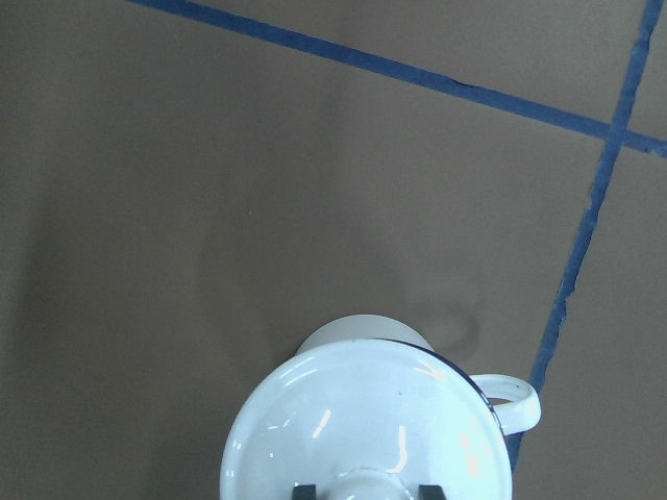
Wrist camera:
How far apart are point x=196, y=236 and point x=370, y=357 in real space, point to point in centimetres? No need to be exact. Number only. 16
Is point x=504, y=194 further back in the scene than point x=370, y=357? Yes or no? yes
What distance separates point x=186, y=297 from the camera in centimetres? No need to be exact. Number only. 30
